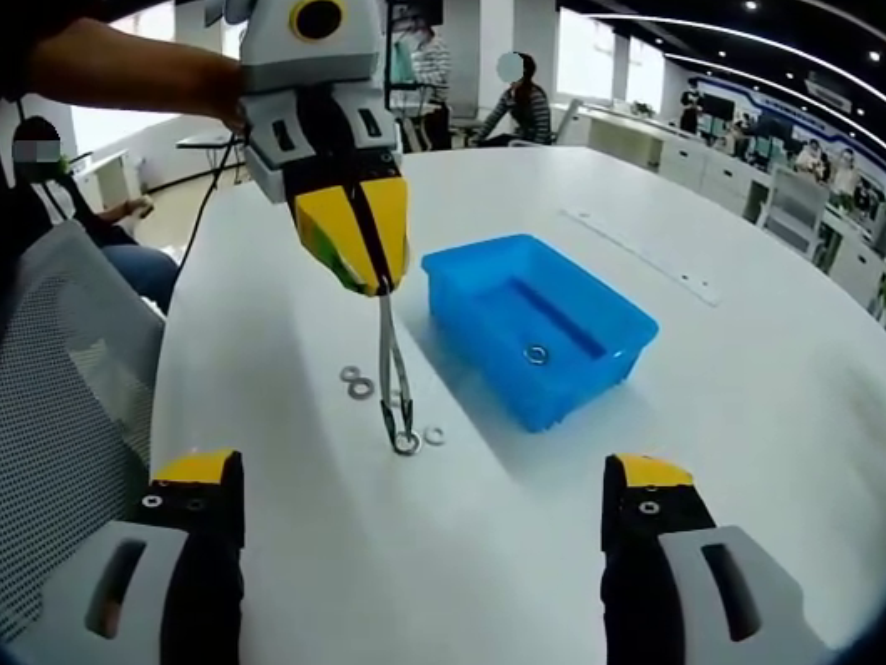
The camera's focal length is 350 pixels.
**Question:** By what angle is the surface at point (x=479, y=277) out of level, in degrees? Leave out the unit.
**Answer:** 81

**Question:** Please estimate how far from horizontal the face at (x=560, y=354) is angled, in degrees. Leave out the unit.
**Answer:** 0

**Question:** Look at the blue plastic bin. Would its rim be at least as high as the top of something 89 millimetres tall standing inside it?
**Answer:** No.

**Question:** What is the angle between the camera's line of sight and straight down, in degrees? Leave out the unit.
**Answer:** 49

